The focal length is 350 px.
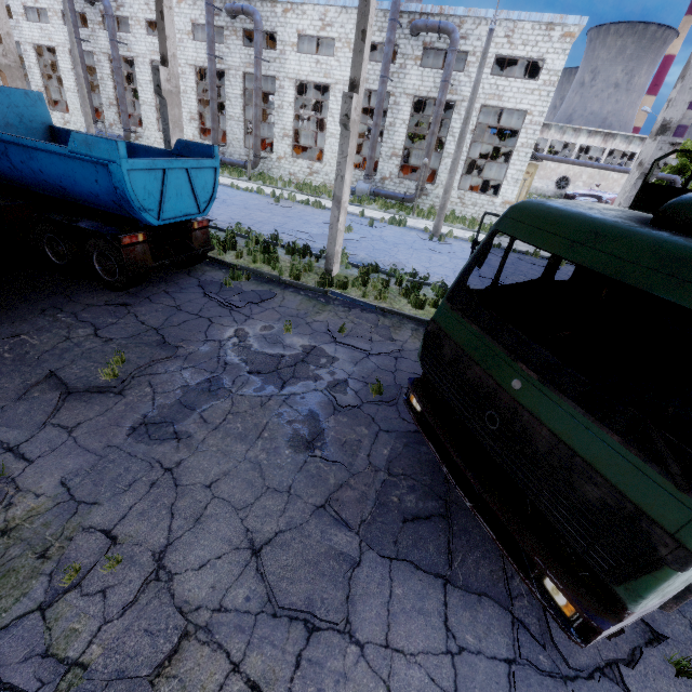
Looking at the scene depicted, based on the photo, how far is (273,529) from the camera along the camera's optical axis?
13.1ft

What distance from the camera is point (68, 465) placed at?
4297mm

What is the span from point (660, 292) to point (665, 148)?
748cm

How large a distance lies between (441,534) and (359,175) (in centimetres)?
2757

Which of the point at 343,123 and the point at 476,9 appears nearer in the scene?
the point at 343,123

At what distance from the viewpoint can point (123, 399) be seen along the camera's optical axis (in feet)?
17.6

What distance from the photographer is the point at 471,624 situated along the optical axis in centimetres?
347

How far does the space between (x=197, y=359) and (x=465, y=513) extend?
516cm

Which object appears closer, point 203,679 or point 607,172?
point 203,679

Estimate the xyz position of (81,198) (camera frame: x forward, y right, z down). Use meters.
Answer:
(7.91, -6.05, -3.38)

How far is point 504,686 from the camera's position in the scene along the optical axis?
310 cm

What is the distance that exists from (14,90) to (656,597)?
15.4 meters

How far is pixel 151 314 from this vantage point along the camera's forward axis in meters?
7.65

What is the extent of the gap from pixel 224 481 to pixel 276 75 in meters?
30.9

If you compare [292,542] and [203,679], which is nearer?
[203,679]

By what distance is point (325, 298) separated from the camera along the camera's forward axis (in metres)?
9.70

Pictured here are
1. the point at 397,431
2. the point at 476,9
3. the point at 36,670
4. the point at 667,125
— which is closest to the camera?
the point at 36,670

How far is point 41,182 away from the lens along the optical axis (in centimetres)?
788

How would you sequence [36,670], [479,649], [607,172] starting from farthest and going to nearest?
[607,172]
[479,649]
[36,670]

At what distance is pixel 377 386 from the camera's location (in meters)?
6.23

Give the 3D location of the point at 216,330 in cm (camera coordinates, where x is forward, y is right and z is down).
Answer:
(747, -279, -34)

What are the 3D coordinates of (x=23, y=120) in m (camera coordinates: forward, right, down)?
(9.40, -8.77, -6.12)

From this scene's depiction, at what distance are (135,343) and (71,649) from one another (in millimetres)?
4876
